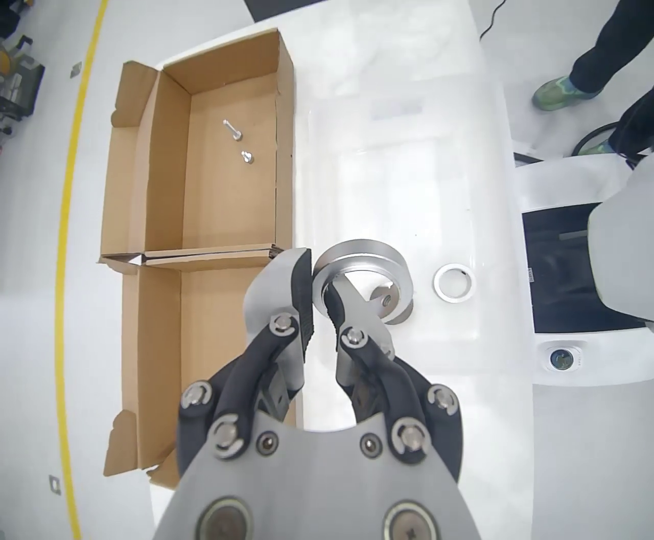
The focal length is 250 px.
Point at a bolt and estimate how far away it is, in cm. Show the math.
Pixel: (237, 134)
Endpoints: (223, 121), (240, 138)
Span in pixels = sqrt((240 - 223)^2 + (138 - 121)^2) = 24 px
Physical span ≈ 3.6 cm
Depth = focal length * physical span / span in pixels = 250 * 3.6 / 24 = 37.5 cm
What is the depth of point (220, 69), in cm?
39.0
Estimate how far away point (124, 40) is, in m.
1.529
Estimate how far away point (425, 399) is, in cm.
7.4
